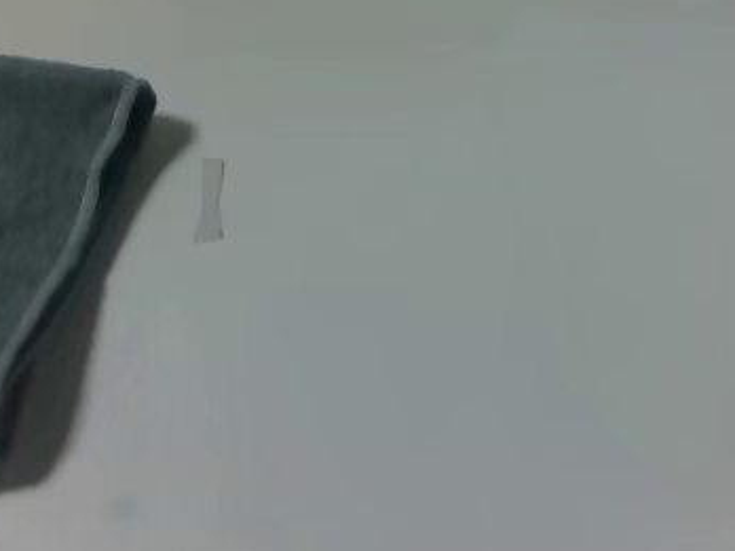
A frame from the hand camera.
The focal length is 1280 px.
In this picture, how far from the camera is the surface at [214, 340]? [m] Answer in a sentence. Seen from the camera, the surface at [214, 340] lies at a depth of 0.443 metres.
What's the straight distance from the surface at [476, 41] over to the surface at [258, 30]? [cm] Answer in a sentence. The direct distance between the surface at [476, 41] and the surface at [258, 30] works out to 9.1 centimetres.
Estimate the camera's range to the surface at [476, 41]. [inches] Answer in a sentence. From where the picture was taken, the surface at [476, 41] is about 20.6 inches away.
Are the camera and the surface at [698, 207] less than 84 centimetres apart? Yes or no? Yes.
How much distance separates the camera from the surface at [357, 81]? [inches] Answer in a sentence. The distance between the lens and the surface at [357, 81] is 20.2 inches.
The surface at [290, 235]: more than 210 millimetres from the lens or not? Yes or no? Yes.
